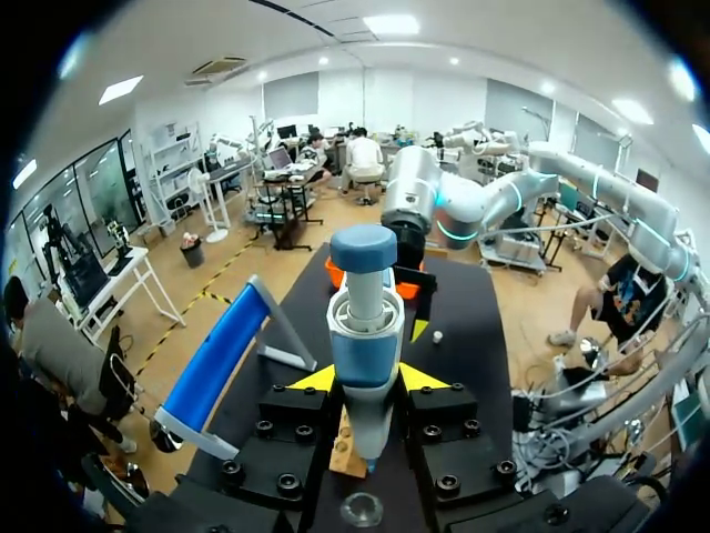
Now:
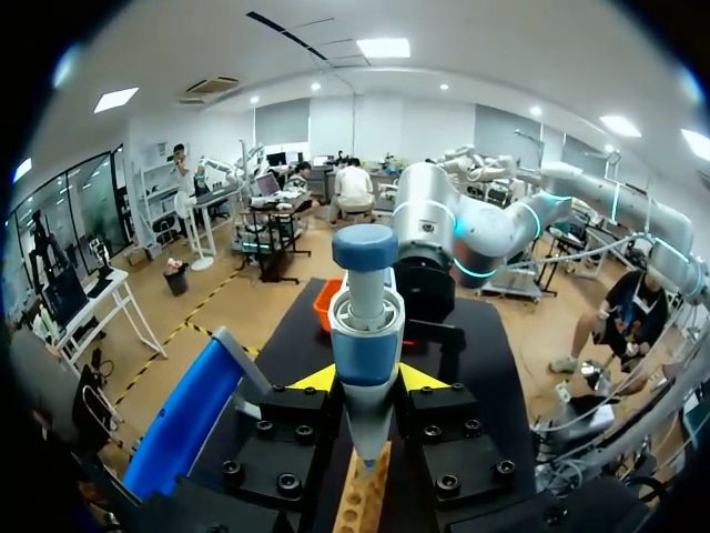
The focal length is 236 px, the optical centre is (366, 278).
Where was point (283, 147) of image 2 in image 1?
[293, 119]
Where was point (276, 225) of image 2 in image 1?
[289, 196]
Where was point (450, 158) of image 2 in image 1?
[458, 131]
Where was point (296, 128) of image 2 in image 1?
[306, 101]
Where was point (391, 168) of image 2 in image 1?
[401, 139]
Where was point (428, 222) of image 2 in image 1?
[411, 195]
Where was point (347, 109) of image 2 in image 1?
[357, 82]
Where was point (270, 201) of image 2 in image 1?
[282, 174]
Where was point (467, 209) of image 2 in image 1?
[447, 184]
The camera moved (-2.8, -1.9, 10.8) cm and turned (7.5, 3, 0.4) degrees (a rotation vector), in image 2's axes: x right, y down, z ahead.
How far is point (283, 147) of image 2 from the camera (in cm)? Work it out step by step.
Same point in image 1: (293, 119)
Lens distortion: too large to triangulate
Depth by eye ≈ 492.9 cm
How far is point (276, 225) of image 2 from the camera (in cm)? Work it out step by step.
Same point in image 1: (289, 196)
Lens distortion: too large to triangulate
Depth by eye ≈ 266.0 cm
